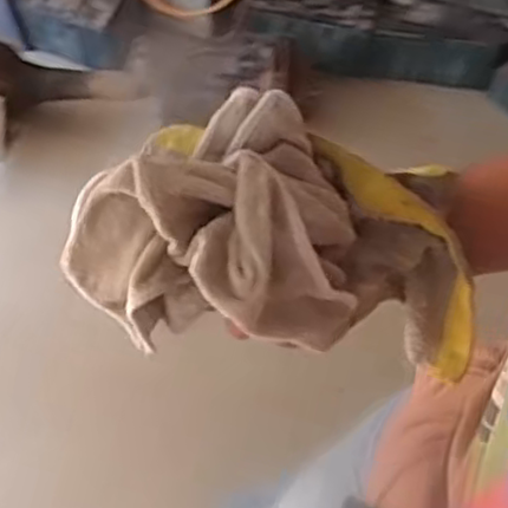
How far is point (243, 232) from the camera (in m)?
0.371
